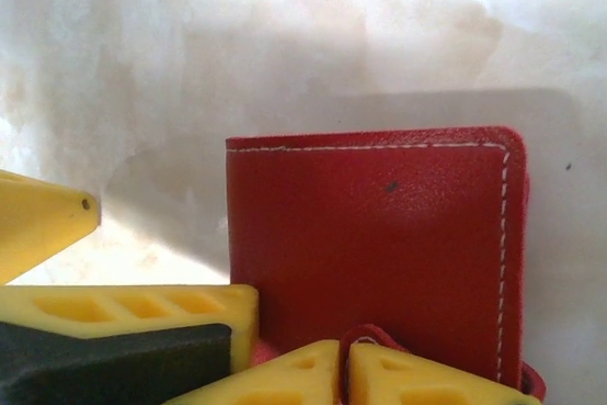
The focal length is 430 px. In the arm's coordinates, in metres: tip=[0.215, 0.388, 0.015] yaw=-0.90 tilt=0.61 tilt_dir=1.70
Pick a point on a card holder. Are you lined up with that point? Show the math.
Card holder: at (373, 227)
Going straight down, the gripper lands at: (353, 360)
Error right in the image ≈ 0.002 m
Error up in the image ≈ 0.029 m
Image right, in the arm's axes = (cos(yaw), sin(yaw)) = (cos(-0.90), sin(-0.90)) = (0.622, -0.783)
Image up, in the arm's axes = (-sin(yaw), cos(yaw)) = (0.783, 0.622)
Move = error right × image right + error up × image up = 0.002 × (0.622, -0.783) + 0.029 × (0.783, 0.622) = (0.024, 0.016) m
New position = tip + move = (0.215, 0.388) + (0.024, 0.016) = (0.239, 0.404) m
Length of the move = √(0.024² + 0.016²) = 0.029 m
Lined up (within 0.02 m)? 0.029 ≥ 0.02, so no
